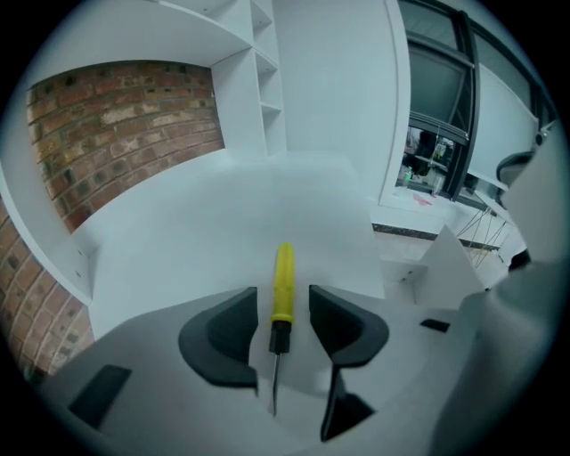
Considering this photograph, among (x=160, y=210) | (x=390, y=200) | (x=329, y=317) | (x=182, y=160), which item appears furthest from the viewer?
(x=390, y=200)

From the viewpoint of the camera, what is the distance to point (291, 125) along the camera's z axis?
0.868m

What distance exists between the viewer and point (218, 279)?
12.6cm

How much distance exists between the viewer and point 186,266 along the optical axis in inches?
5.45

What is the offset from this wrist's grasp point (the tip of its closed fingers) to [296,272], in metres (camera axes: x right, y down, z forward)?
(0.005, -0.005, 0.020)

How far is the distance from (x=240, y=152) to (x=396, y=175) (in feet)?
3.674

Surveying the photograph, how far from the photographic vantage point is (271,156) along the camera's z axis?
0.650 meters

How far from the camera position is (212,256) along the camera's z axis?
150 millimetres

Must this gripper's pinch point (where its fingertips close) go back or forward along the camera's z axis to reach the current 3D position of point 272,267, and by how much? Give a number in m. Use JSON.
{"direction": "forward", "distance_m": 0.028}

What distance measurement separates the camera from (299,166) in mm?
435

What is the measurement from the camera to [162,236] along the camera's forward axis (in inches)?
7.39

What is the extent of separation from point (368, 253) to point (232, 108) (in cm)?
68.9

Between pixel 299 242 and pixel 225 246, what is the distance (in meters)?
0.093

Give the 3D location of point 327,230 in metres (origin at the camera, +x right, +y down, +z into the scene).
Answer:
(0.058, 0.007, 0.171)

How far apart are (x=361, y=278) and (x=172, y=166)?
0.667 meters

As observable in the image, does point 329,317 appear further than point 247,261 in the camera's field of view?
No

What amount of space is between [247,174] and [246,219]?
261mm

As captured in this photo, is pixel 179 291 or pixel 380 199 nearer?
pixel 179 291

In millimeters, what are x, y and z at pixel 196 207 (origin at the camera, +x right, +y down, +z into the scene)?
(-184, -35, 255)

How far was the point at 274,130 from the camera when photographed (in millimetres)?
687

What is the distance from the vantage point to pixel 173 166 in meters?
0.426

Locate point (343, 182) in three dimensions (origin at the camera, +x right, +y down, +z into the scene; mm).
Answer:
(147, -104, 305)

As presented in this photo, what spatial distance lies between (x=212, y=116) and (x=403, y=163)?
62.89 inches

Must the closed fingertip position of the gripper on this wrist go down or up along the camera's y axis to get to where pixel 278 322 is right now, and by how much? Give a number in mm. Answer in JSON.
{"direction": "down", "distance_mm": 18}

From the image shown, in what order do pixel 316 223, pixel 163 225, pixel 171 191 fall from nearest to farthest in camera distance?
pixel 316 223, pixel 163 225, pixel 171 191

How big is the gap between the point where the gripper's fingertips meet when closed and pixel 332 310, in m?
0.047

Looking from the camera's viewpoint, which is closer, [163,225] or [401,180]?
[163,225]
